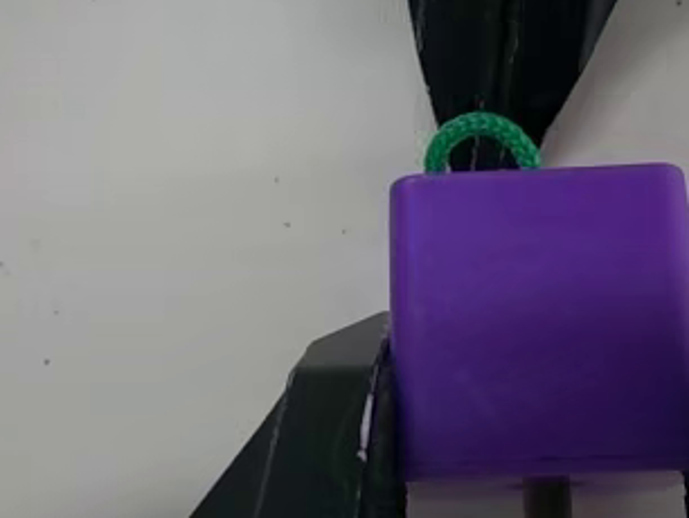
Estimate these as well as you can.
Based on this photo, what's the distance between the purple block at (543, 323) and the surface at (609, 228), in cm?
1.1
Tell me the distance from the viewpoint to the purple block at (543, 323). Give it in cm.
7.8
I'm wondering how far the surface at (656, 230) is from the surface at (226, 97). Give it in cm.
6.4
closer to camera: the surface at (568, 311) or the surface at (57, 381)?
surface at (568, 311)
